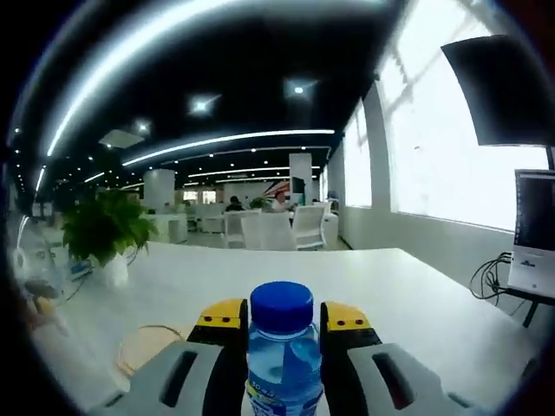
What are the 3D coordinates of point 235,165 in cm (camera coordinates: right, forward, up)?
(-149.5, 533.0, 150.9)

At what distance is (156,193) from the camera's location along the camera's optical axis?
491.3 centimetres

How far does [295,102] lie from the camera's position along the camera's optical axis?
2.940 metres

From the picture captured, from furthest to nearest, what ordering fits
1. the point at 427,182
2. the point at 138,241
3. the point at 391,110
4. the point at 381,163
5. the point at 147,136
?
the point at 147,136 → the point at 381,163 → the point at 391,110 → the point at 427,182 → the point at 138,241

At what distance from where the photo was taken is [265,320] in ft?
0.284

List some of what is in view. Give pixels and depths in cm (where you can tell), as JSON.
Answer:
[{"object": "potted plant", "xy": [104, 233]}, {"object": "monitor", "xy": [533, 234]}, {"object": "Mizone bottle", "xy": [282, 351], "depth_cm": 8.1}, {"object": "white table", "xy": [408, 303], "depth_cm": 35.4}]

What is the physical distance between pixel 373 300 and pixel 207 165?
572.9 cm

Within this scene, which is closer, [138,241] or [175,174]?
[138,241]

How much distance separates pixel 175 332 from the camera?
0.261 m

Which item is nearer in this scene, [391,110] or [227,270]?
[227,270]

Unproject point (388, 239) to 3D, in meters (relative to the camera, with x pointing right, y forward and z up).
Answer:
(1.173, 1.839, -0.285)

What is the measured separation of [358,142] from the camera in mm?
3032

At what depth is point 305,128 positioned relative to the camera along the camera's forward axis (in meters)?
3.952

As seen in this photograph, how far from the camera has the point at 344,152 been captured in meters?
4.018

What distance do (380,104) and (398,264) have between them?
2.270 meters

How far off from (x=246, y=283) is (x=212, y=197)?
5.018 m

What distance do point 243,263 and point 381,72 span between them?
2.707 m

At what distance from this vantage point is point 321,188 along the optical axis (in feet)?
16.770
